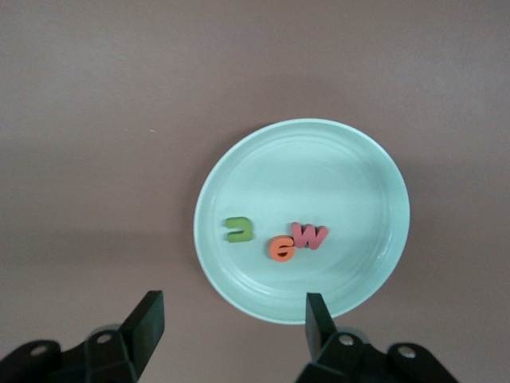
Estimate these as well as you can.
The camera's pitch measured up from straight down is 14°.
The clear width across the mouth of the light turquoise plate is 19.1 centimetres.
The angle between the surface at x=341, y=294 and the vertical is 51°.
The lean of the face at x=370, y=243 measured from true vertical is 67°.
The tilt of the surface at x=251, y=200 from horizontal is 4°.
